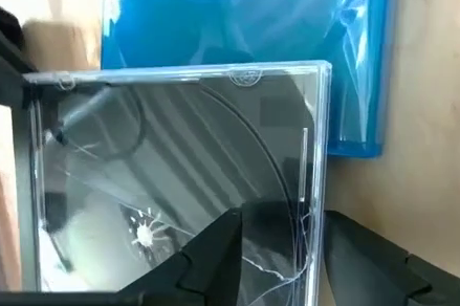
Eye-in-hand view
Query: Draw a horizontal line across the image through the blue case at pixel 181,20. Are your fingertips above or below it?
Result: Below.
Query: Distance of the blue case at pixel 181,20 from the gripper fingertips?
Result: About 102 mm.
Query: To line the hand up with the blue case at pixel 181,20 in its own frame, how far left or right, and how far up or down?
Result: 43 mm left / 66 mm up.
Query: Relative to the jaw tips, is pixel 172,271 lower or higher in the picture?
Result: Lower.
